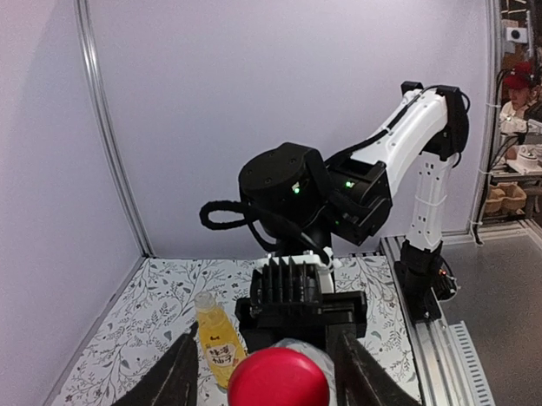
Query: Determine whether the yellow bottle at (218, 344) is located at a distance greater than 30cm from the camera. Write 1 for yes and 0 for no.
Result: 1
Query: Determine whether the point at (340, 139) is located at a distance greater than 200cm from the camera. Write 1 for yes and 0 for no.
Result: 0
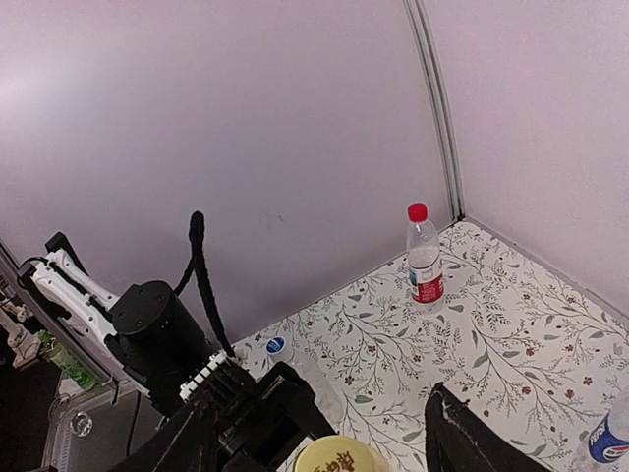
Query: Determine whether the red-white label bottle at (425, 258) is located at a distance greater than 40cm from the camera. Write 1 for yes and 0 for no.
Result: 1
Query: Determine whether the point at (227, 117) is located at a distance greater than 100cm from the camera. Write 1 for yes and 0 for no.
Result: 0
